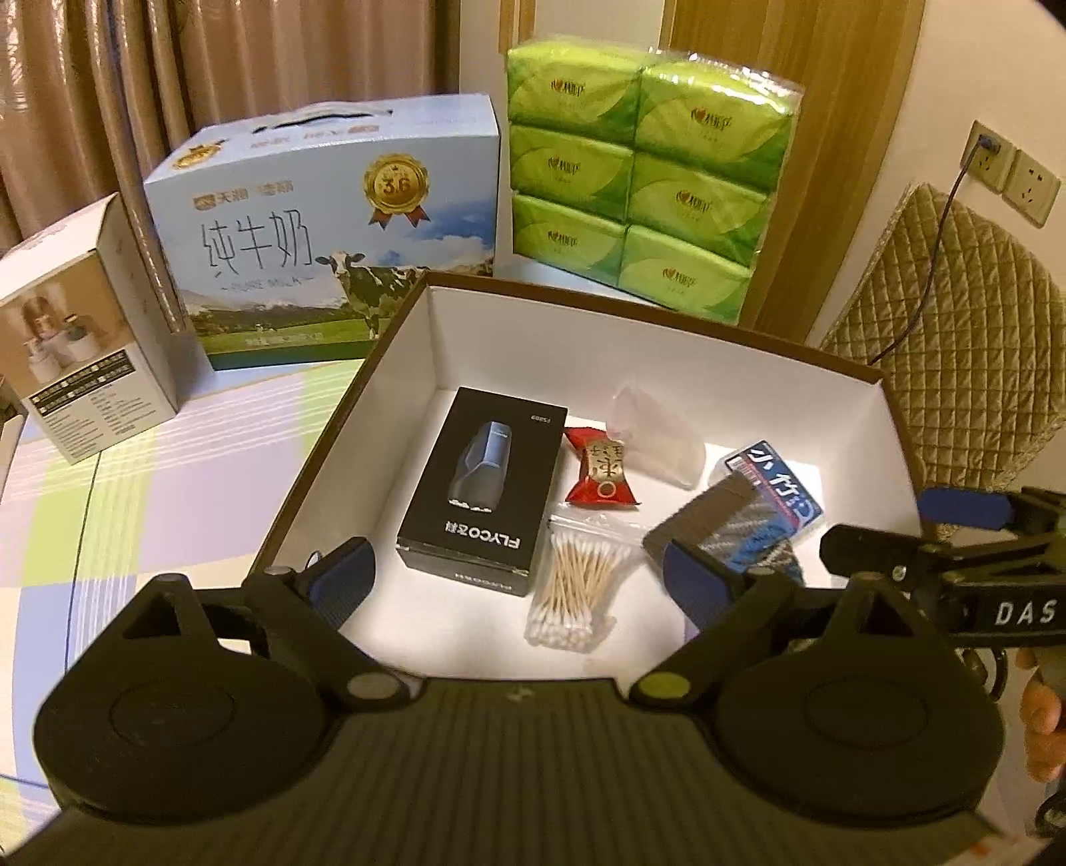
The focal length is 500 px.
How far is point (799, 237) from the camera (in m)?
0.662
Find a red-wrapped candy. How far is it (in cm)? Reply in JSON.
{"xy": [601, 485], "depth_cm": 33.2}
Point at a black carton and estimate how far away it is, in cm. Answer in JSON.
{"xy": [475, 512], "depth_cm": 28.8}
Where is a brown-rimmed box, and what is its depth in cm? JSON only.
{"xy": [538, 344], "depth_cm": 34.8}
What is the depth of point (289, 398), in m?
0.396
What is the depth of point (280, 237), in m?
0.323
